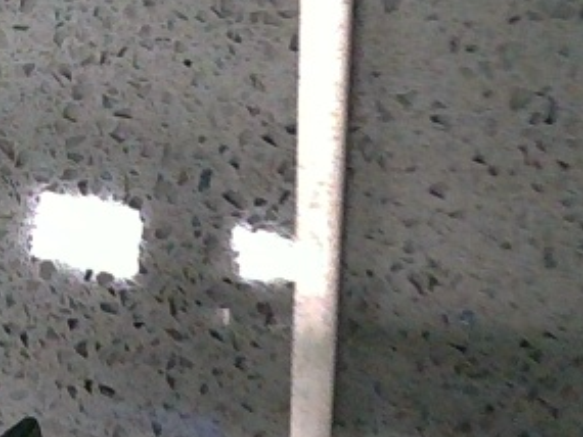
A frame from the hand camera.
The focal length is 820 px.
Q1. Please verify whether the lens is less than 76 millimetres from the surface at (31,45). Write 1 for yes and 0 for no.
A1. 0

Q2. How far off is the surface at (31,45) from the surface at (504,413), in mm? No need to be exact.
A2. 90

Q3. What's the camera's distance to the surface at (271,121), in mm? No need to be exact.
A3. 119

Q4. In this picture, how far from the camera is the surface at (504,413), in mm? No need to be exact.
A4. 123

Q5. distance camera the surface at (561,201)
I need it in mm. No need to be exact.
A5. 116

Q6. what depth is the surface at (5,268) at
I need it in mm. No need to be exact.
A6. 129

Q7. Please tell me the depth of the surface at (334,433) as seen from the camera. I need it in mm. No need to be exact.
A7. 128

